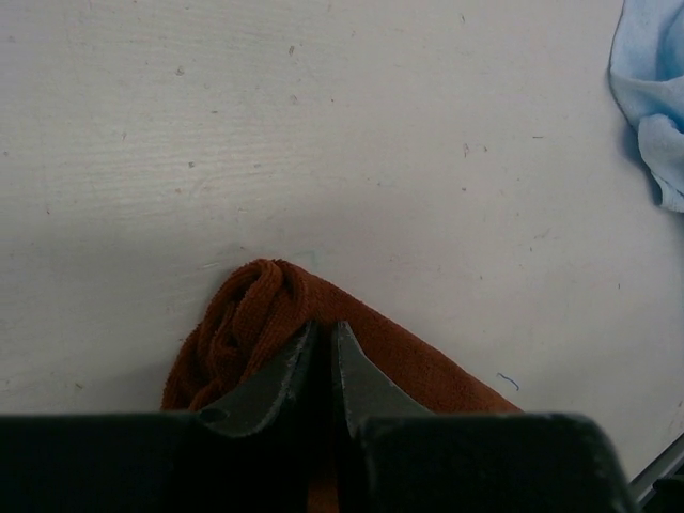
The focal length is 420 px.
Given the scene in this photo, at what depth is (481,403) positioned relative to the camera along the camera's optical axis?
0.173 metres

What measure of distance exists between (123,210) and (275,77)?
0.074 m

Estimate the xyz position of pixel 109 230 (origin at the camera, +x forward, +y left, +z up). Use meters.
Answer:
(0.131, 0.076, 0.009)

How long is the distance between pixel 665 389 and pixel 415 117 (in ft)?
1.132

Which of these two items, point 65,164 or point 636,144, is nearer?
point 65,164

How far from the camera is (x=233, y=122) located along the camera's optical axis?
15.0 cm

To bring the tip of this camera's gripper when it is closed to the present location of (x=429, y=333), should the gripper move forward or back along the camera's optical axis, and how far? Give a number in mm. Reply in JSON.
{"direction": "forward", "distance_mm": 58}

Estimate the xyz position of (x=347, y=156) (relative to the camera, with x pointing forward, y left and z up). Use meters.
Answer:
(0.177, 0.000, 0.044)

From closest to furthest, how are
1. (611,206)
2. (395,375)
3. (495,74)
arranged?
(395,375) < (495,74) < (611,206)

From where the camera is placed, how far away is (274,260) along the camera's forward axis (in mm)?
147

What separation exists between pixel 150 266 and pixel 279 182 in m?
0.056

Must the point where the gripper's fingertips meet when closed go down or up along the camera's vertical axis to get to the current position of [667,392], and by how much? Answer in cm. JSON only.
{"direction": "down", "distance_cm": 9.2}

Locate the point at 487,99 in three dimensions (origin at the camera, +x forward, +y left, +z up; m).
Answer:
(0.221, -0.074, 0.086)

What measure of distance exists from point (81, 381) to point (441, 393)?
12.6cm

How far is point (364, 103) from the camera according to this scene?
0.180 m

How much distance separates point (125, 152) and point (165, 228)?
0.088 ft

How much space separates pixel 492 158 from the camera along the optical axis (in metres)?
0.226

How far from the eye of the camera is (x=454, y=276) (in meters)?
0.214

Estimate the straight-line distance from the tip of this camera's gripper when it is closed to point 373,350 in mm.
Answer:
20

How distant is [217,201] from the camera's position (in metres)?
0.148

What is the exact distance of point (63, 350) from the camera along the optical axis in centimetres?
12.5

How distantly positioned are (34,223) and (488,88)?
0.211 metres

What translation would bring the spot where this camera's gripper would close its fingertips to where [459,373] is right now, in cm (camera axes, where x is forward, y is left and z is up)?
(2.1, -5.3, -2.2)

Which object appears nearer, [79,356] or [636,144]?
[79,356]

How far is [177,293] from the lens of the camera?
0.468 ft

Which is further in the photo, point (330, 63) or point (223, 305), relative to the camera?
point (330, 63)

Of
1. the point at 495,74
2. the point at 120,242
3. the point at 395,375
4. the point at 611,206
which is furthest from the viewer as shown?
the point at 611,206
